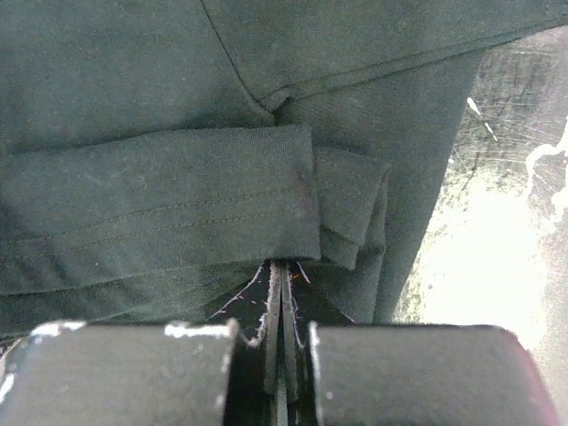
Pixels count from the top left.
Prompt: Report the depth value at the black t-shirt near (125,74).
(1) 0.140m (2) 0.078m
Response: (1)

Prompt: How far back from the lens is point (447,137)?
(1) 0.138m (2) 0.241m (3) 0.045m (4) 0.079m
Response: (1)

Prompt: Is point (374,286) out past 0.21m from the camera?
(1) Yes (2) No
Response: (2)

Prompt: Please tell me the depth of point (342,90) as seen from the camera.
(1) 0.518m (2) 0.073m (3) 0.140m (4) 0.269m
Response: (3)

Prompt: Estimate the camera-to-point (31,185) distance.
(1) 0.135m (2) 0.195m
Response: (1)

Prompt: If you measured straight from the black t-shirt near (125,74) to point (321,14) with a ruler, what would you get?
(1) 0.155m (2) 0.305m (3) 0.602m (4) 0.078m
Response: (4)

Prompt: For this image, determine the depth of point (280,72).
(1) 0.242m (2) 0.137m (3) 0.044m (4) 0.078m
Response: (2)

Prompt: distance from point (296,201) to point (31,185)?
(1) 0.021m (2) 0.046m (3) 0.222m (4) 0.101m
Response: (4)

